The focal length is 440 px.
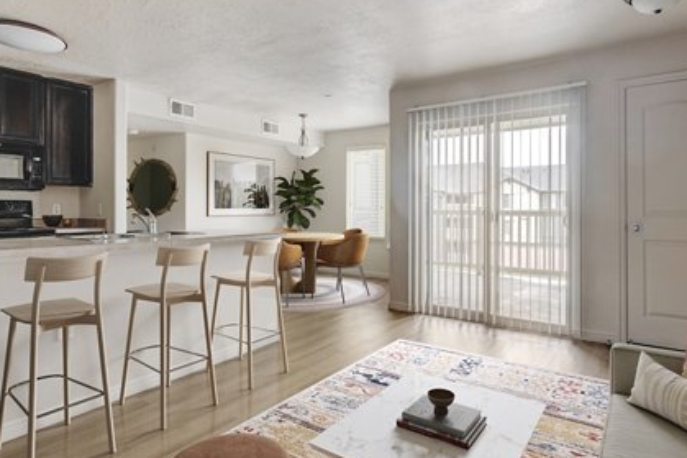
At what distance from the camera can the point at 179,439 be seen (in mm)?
2382

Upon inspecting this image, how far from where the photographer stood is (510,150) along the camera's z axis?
429 centimetres

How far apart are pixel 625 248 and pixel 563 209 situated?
0.58 meters

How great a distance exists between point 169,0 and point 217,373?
8.58 feet

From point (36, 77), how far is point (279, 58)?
8.12ft

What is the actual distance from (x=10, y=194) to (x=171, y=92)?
1972 millimetres

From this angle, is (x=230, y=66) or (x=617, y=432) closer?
(x=617, y=432)

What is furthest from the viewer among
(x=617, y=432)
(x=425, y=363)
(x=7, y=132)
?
(x=7, y=132)

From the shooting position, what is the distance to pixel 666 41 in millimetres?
3534

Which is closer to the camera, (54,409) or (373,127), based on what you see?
(54,409)

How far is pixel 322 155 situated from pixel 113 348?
224 inches

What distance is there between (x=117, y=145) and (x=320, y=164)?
12.8 ft

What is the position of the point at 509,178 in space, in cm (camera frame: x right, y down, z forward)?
(160, -50, 431)

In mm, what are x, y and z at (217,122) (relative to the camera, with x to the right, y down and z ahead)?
(-1729, -1468, 5983)

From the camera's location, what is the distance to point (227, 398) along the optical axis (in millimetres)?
2875

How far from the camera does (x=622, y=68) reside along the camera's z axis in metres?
3.73

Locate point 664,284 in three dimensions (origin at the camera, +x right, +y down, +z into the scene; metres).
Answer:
(2.61, 0.44, 3.68)

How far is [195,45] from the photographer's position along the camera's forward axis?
12.1 feet

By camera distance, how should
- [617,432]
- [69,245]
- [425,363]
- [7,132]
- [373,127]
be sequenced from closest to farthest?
[617,432], [69,245], [425,363], [7,132], [373,127]

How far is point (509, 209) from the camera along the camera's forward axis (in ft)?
14.2

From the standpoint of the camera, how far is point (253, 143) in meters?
7.34

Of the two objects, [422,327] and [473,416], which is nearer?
[473,416]

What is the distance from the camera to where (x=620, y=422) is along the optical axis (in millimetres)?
1755
